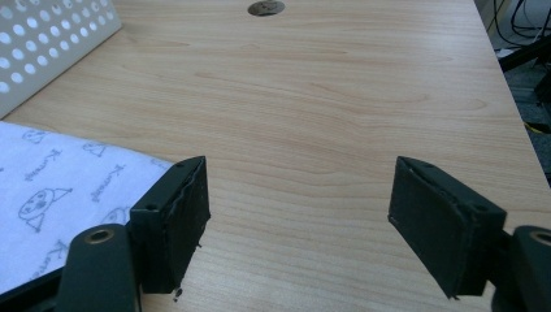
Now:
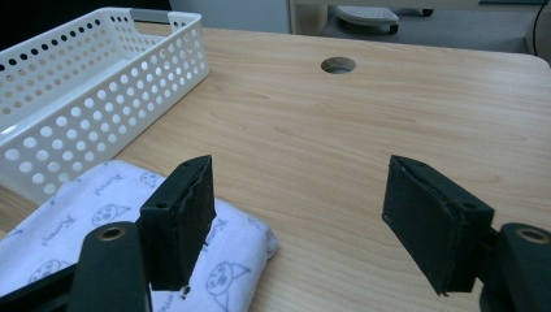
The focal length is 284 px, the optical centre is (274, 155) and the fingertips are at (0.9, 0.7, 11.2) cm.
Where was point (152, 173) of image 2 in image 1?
[41, 131]
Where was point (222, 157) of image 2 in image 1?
[134, 109]
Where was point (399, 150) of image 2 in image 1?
[328, 80]
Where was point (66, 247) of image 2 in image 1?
out of view
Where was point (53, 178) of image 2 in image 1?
out of view
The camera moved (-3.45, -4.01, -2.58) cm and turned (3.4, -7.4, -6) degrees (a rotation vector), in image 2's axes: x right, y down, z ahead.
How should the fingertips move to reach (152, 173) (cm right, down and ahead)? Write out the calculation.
Match in image 1: (41, 131)
Lens distortion: small
Without the rotation = (41, 131) rotated by (-3.4, 7.4, 6) degrees = (100, 129)
Parallax in x = 100 − 152 = -52 px
Pixels from centre = 100 − 274 = -174 px
Depth = (focal length × move right − pixels from centre × move ahead) ÷ parallax = (284 × (-3.45) − (-174) × (-2.58)) ÷ (-52) = (-979.8 − 448.92) ÷ (-52) = -1428.72 ÷ (-52) = 27.5 cm
Right of the camera = (x − centre x) × depth ÷ focal length = (152 − 274) × 27.5 ÷ 284 = -11.8 cm
Down from the camera = (y − centre y) × depth ÷ focal length = (173 − 155) × 27.5 ÷ 284 = 1.7 cm
From the fingertips = (right, down, depth) − fingertips = (-11.8, 1.7, 27.5) − (0.9, 0.7, 11.2) = (-12.7, 1.0, 16.3) cm
Is that point where the fingertips would close? no
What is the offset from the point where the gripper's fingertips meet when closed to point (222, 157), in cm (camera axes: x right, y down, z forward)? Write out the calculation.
Match in image 1: (134, 109)
Lens distortion: small
Without the rotation = (134, 109) rotated by (-3.4, 7.4, 6) degrees = (182, 116)
Parallax in y = 116 − 157 = -41 px
Pixels from centre = 116 − 155 = -39 px
Depth = (focal length × move down − pixels from centre × move ahead) ÷ parallax = (284 × (-4.01) − (-39) × (-2.58)) ÷ (-41) = (-1138.84 − 100.62) ÷ (-41) = -1239.46 ÷ (-41) = 30.2 cm
Right of the camera = (x − centre x) × depth ÷ focal length = (222 − 274) × 30.2 ÷ 284 = -5.5 cm
Down from the camera = (y − centre y) × depth ÷ focal length = (157 − 155) × 30.2 ÷ 284 = 0.2 cm
From the fingertips = (right, down, depth) − fingertips = (-5.5, 0.2, 30.2) − (0.9, 0.7, 11.2) = (-6.4, -0.5, 19.0) cm
Is that point where the fingertips would close? no
